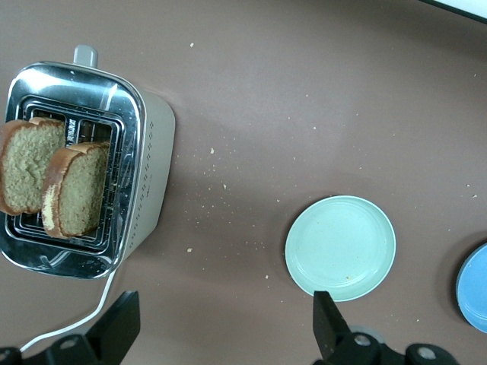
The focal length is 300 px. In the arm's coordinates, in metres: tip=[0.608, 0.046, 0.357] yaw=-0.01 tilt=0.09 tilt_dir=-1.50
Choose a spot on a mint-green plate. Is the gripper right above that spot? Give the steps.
Mint-green plate: pixel (340, 243)
Where the gripper would land: (238, 184)
Offset right in the image ≈ 0.183 m
Offset up in the image ≈ -0.115 m
Image right, in the arm's axes = (cos(yaw), sin(yaw)) = (cos(-0.01), sin(-0.01)) = (1.000, -0.010)
Image up, in the arm's axes = (-sin(yaw), cos(yaw)) = (0.010, 1.000)
Move = offset right × image right + offset up × image up = 0.183 × (1.000, -0.010) + (-0.115) × (0.010, 1.000) = (0.182, -0.117) m
Goal = tip + move = (0.608, 0.046) + (0.182, -0.117) = (0.790, -0.071) m
Distance to move = √(0.182² + (-0.117)²) = 0.216 m
Lined up (within 0.02 m)? 0.216 ≥ 0.02, so no
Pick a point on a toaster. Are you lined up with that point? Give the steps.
Toaster: pixel (100, 106)
Where the gripper would land: (238, 184)
Offset right in the image ≈ -0.145 m
Offset up in the image ≈ 0.122 m
Image right, in the arm's axes = (cos(yaw), sin(yaw)) = (cos(-0.01), sin(-0.01)) = (1.000, -0.010)
Image up, in the arm's axes = (-sin(yaw), cos(yaw)) = (0.010, 1.000)
Move = offset right × image right + offset up × image up = -0.145 × (1.000, -0.010) + 0.122 × (0.010, 1.000) = (-0.144, 0.123) m
Goal = tip + move = (0.608, 0.046) + (-0.144, 0.123) = (0.464, 0.169) m
Distance to move = √((-0.144)² + 0.123²) = 0.189 m
Lined up (within 0.02 m)? 0.189 ≥ 0.02, so no
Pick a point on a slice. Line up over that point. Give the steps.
Slice: pixel (29, 144)
Where the gripper would land: (238, 184)
Offset right in the image ≈ -0.214 m
Offset up in the image ≈ 0.084 m
Image right, in the arm's axes = (cos(yaw), sin(yaw)) = (cos(-0.01), sin(-0.01)) = (1.000, -0.010)
Image up, in the arm's axes = (-sin(yaw), cos(yaw)) = (0.010, 1.000)
Move = offset right × image right + offset up × image up = -0.214 × (1.000, -0.010) + 0.084 × (0.010, 1.000) = (-0.213, 0.086) m
Goal = tip + move = (0.608, 0.046) + (-0.213, 0.086) = (0.395, 0.132) m
Distance to move = √((-0.213)² + 0.086²) = 0.230 m
Already lined up (within 0.02 m)? 0.230 ≥ 0.02, so no
